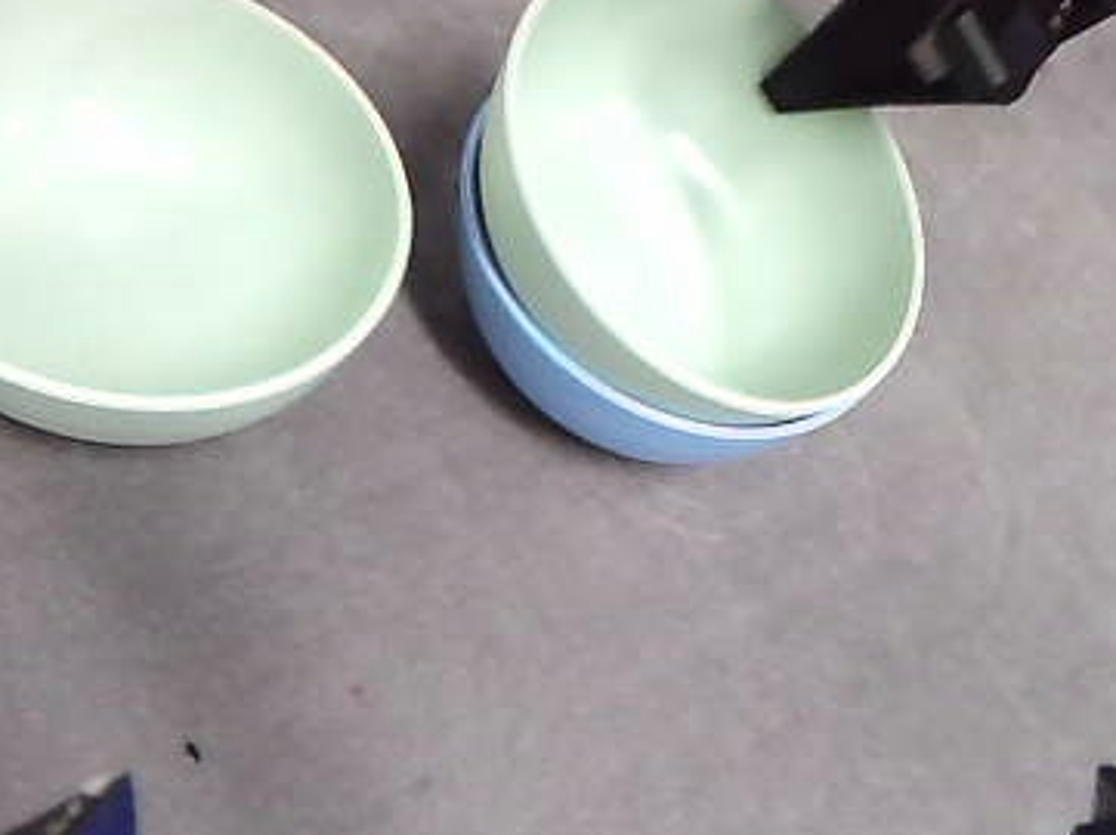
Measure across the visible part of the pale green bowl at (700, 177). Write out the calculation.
Real size ≈ 13.7 cm
Opposite edges: (520, 22), (876, 379)
Apparent size = √((876 - 520)² + (379 - 22)²) = 504 px
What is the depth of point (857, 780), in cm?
40.8
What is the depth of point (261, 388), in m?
0.33
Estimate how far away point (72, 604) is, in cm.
34.7
